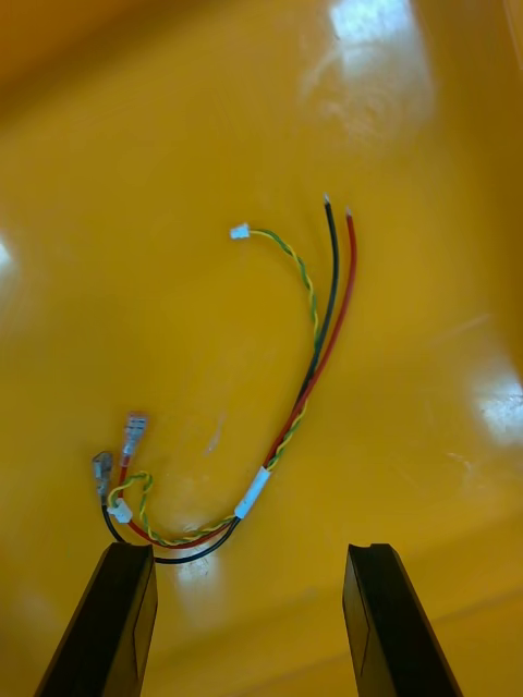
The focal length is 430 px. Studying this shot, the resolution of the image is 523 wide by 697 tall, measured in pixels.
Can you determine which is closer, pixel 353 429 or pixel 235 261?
pixel 235 261

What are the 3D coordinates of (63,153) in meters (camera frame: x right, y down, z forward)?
(-0.059, -0.061, 0.134)

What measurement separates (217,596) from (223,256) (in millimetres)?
150

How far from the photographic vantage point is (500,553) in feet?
0.62

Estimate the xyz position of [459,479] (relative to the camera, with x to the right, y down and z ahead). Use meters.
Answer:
(0.086, 0.055, 0.178)

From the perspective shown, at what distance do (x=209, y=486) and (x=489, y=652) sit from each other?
0.475 feet

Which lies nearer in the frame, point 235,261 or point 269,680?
point 235,261

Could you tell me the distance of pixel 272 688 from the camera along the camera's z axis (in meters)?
0.21

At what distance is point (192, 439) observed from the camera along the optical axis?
167 mm

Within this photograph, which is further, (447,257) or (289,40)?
(447,257)

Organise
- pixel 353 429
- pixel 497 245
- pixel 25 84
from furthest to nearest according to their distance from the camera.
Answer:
pixel 353 429
pixel 497 245
pixel 25 84

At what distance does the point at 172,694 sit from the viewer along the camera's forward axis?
0.686 ft

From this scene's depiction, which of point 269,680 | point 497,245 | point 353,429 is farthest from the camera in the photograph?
point 269,680

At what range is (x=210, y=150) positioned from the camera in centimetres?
13.5

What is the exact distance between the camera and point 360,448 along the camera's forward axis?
0.560ft

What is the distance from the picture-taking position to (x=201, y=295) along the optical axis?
0.15 m

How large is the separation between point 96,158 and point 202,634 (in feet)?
0.67

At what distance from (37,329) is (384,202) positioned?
12.7 centimetres

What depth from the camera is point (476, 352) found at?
160mm

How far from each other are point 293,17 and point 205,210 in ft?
0.20

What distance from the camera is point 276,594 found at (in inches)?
7.57

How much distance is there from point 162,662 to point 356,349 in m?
0.18

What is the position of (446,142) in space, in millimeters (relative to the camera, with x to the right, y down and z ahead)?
(62, -66, 136)
